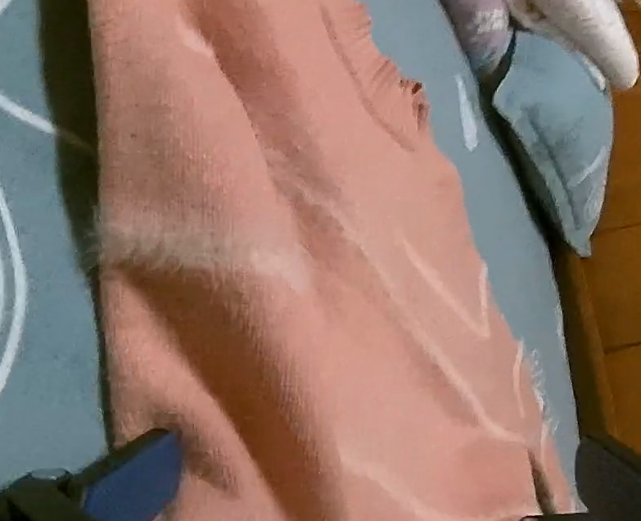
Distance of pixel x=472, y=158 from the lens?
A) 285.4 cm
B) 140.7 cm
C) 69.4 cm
C)
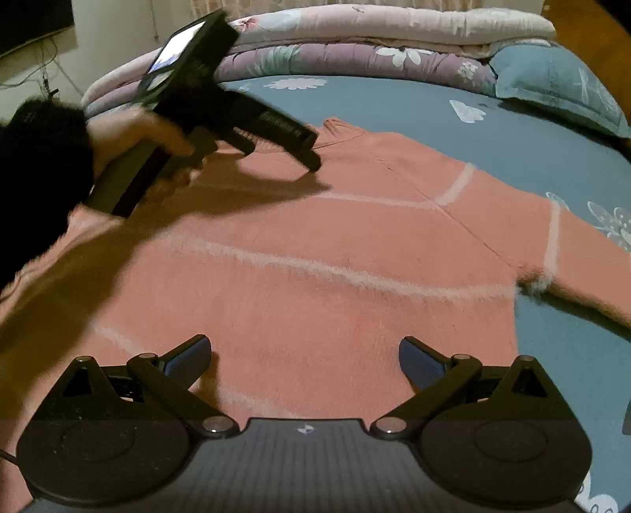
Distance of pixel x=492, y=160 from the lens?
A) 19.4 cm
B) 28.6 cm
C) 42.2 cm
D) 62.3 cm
B)
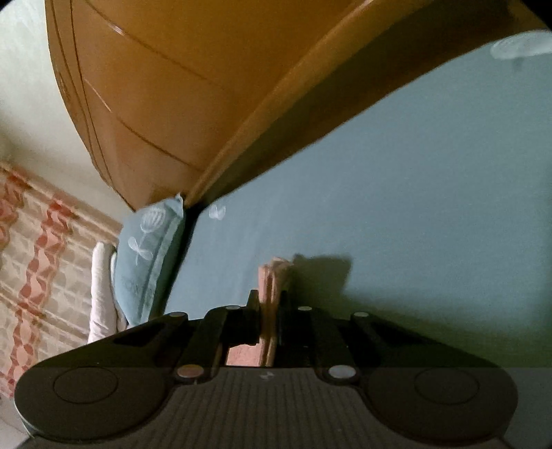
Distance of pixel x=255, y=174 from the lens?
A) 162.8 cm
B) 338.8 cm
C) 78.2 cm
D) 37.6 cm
D)
